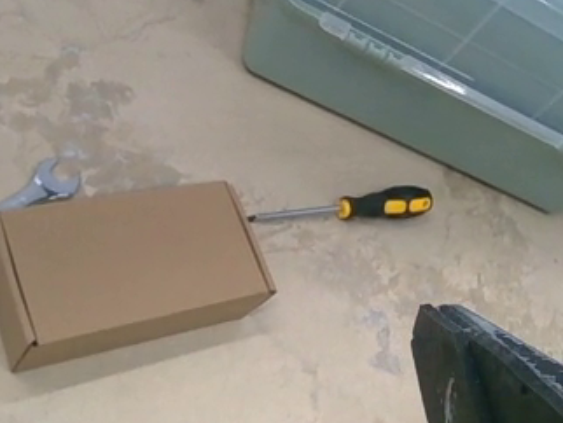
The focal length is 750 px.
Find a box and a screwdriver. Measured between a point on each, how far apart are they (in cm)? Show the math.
Box: at (119, 270), depth ≈ 48.8 cm
Screwdriver: at (397, 203), depth ≈ 68.6 cm
Difference in the image plane ≈ 22.5 cm
Depth difference = 68.6 - 48.8 = 19.8 cm
Straight-line distance = √(difference in the image plane² + depth difference²) = √(22.5² + 19.8²) = 30.0 cm
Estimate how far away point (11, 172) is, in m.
0.55
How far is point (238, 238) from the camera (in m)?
0.55
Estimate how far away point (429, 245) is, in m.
0.71
